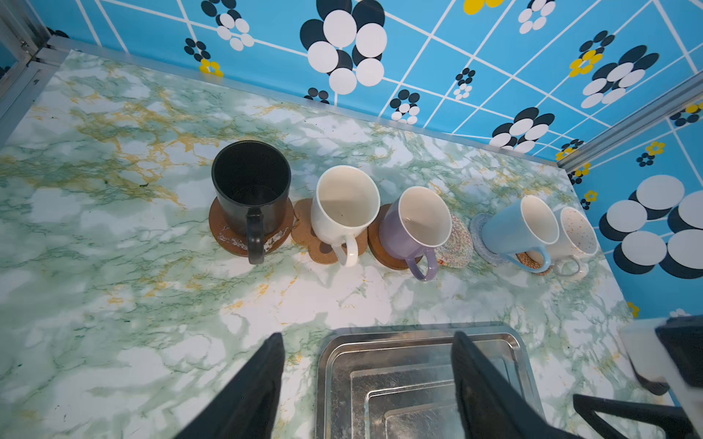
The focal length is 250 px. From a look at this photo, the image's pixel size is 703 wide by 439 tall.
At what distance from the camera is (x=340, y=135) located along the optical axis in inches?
19.11

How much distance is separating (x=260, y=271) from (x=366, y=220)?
0.523ft

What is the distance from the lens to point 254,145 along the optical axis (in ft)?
0.956

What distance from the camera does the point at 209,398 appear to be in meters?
0.267

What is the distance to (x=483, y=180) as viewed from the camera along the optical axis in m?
0.578

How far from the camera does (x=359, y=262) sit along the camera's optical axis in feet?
1.282

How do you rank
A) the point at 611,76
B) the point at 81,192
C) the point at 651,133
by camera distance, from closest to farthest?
1. the point at 81,192
2. the point at 611,76
3. the point at 651,133

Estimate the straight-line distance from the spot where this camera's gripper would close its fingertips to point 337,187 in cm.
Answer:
26.7

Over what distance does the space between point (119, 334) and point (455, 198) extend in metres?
0.544

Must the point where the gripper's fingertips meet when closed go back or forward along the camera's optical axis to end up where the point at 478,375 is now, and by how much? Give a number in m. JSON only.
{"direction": "back", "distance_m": 0.022}

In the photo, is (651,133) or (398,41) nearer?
(398,41)

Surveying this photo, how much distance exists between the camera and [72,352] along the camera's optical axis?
24.6cm

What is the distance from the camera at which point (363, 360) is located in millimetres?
332

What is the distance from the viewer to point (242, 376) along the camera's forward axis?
2.77 inches

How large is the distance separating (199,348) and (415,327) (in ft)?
0.938

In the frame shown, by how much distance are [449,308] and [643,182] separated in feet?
2.057

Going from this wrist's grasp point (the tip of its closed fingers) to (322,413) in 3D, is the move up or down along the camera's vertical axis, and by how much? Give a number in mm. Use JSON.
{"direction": "down", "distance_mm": 180}

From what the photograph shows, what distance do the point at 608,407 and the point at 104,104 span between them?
2.187 ft

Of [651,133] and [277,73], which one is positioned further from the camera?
[651,133]

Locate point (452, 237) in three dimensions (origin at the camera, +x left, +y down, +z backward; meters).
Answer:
(-0.169, 0.056, -0.466)

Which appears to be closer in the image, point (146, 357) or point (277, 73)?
point (146, 357)

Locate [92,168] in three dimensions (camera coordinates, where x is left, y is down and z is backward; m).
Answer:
(0.346, -0.044, -0.313)

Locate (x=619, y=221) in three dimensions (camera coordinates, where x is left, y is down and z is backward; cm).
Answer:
(-67.6, 4.0, -64.9)

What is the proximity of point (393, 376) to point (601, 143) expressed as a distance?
2.636 ft

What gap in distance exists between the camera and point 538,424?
5.8 centimetres

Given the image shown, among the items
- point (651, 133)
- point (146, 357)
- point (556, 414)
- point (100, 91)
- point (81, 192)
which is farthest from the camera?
point (651, 133)

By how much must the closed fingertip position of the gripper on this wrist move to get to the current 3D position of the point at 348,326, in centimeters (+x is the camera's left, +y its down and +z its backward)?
(2.0, 10.9, -25.2)
